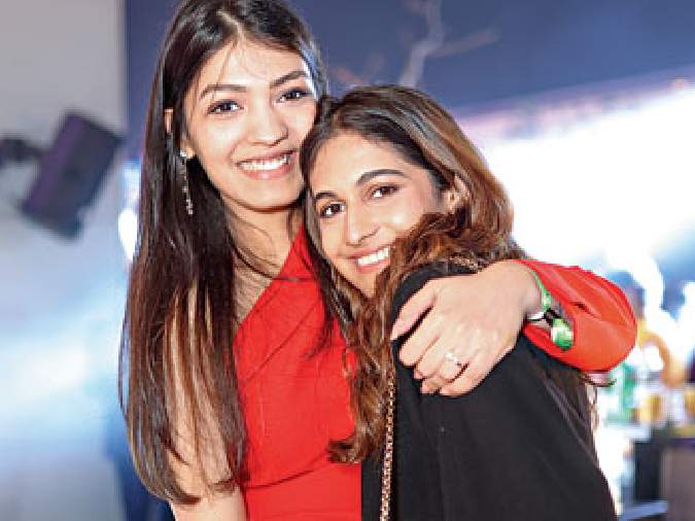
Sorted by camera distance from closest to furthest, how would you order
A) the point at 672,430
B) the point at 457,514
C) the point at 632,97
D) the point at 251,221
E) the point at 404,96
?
the point at 457,514 → the point at 404,96 → the point at 251,221 → the point at 672,430 → the point at 632,97

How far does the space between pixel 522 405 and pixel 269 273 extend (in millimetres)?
947

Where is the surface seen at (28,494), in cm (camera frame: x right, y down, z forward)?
(-144, 106, 504)

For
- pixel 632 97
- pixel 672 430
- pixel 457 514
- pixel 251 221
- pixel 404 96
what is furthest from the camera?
pixel 632 97

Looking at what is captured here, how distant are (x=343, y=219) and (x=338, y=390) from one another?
0.32 m

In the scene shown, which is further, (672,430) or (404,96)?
(672,430)

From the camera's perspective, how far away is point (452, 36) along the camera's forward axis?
5.94 metres

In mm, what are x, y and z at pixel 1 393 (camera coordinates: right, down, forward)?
(-1507, 581, 4853)

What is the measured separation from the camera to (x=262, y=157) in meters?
1.95

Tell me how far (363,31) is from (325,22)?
0.24 metres

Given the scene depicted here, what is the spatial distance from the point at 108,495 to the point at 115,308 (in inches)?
35.7

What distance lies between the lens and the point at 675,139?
226 inches

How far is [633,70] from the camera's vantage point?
5814 millimetres

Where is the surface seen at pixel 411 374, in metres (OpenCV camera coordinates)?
(0.08, 0.13, 1.33)

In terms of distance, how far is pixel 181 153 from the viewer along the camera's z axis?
2.05 meters

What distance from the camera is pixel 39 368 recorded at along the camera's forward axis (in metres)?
4.98

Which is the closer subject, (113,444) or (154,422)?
(154,422)

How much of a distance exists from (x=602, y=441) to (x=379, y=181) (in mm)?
3333

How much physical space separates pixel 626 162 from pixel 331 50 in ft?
5.33

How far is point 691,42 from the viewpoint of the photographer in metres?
5.73

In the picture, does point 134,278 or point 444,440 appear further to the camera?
point 134,278

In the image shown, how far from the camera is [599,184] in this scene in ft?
19.3

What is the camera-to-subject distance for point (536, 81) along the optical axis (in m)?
6.00
